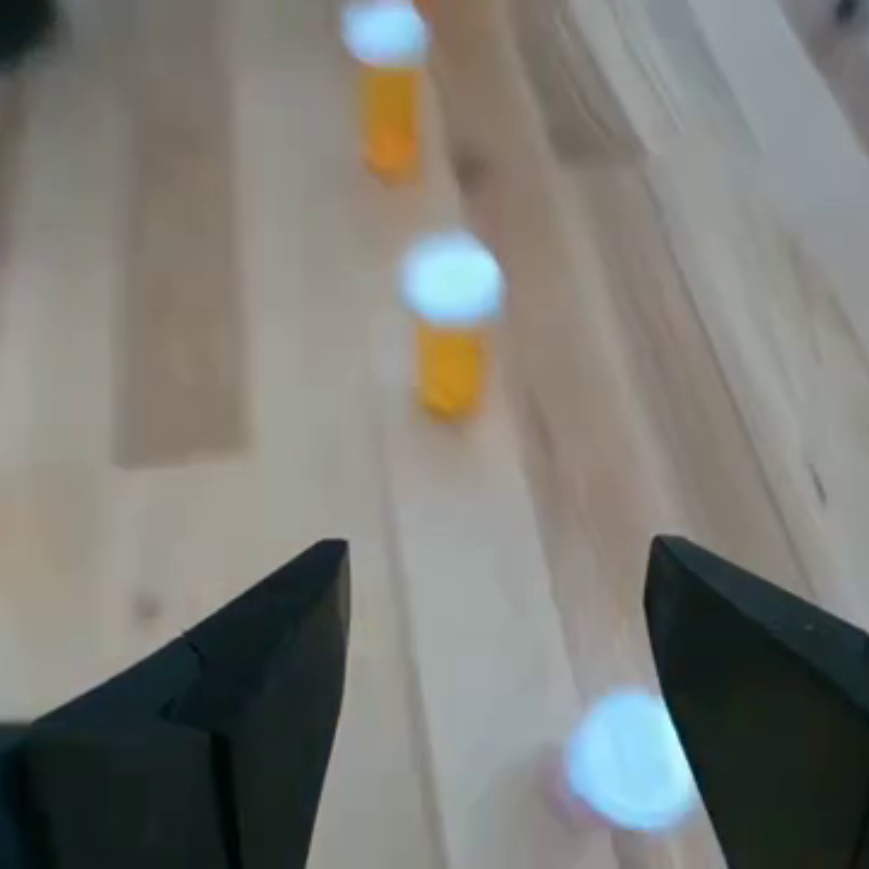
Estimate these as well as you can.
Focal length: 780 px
Q1. How do I reposition the tool tip sideways and up or down so it's aimed at the white round cap @ (452, 276) (cm)? No need to be exact. Number only. Count right and down as positive.
A1. [+0, -2]

Q2. Give the along-axis distance from the fingertip plane to the white round cap @ (452, 276). Answer in cm. No need to be exact. Number only.
A2. 12

